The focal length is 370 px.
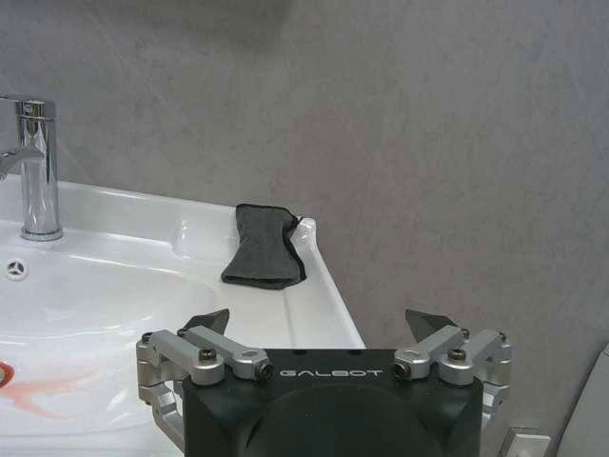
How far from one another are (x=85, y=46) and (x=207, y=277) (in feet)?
1.210

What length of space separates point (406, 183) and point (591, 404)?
631 mm

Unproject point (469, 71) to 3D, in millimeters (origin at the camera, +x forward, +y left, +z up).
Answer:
(589, -272, 255)

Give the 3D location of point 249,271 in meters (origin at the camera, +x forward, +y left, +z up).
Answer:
(0.482, 0.064, -0.053)

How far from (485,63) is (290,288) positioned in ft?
1.551

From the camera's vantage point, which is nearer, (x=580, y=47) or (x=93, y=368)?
(x=93, y=368)

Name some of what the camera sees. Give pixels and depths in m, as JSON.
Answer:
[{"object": "towel", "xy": [265, 248], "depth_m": 0.499}]

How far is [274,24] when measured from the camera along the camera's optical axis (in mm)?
538

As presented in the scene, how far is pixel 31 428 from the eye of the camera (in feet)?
1.199

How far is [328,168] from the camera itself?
0.609 meters

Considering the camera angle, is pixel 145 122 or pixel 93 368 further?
pixel 145 122

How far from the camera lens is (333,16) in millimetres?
544

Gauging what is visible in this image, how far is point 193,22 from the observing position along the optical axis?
52.5 centimetres

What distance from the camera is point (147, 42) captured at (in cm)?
52.5

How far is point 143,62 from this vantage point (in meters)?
0.532

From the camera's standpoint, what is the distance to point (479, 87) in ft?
1.961

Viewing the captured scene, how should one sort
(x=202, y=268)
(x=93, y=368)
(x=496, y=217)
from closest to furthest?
(x=93, y=368)
(x=202, y=268)
(x=496, y=217)

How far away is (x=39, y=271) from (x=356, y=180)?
1.555 ft
